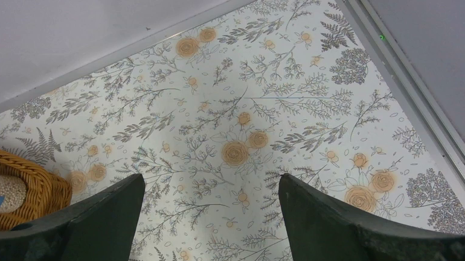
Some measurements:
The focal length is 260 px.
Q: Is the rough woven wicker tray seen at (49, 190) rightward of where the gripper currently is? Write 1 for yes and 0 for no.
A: 0
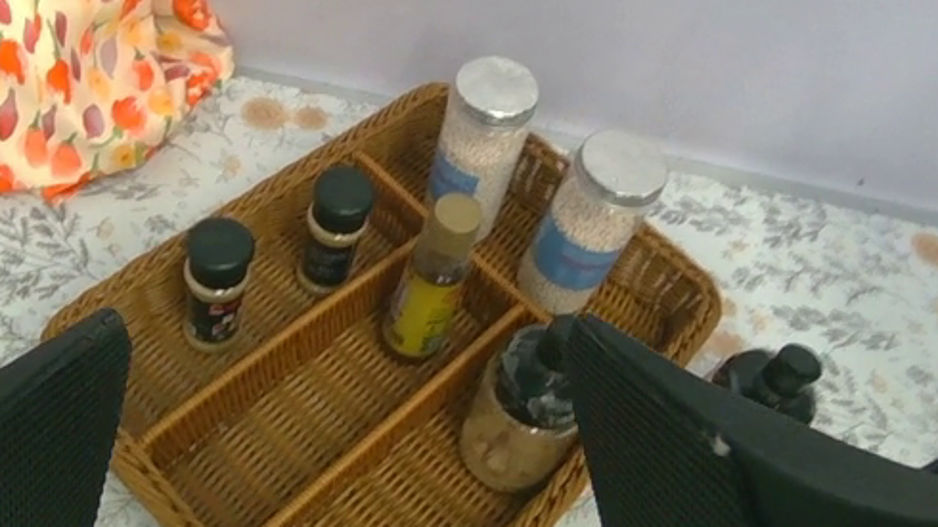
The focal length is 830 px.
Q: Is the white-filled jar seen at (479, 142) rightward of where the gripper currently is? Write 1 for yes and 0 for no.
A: 1
